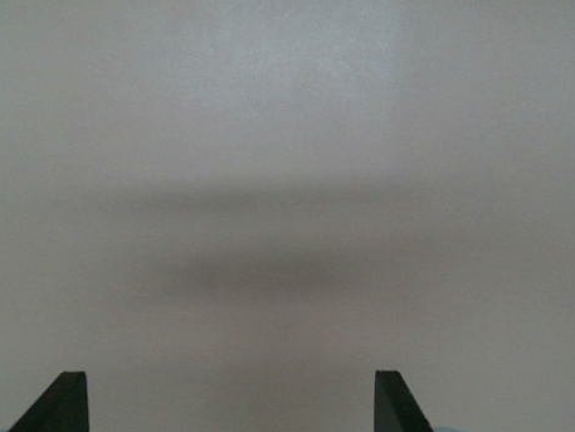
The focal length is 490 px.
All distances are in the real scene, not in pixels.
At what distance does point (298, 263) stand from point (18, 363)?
347 mm

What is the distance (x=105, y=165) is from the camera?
51.1 centimetres

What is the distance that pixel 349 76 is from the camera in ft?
1.64

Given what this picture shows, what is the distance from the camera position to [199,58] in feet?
1.61

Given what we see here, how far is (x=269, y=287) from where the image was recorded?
21.58 inches

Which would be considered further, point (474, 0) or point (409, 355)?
point (409, 355)

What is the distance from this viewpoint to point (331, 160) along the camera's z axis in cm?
51.8

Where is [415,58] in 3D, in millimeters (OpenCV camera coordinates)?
(130, -161, 497)

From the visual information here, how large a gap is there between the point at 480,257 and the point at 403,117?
7.00 inches

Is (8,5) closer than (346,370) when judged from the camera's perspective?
Yes

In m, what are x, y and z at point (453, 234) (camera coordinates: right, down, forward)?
(0.180, 0.020, 0.542)

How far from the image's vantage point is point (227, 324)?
1.821 feet

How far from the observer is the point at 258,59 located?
494 millimetres

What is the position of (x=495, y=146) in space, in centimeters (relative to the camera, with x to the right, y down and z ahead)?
(21.8, -7.3, 52.0)

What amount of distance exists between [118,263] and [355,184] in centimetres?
27.4

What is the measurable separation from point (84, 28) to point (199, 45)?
0.12 meters

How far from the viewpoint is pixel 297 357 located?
1.857 ft

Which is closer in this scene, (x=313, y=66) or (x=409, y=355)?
(x=313, y=66)

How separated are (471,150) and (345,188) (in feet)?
0.45

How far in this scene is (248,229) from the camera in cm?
53.2

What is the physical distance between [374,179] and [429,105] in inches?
3.74
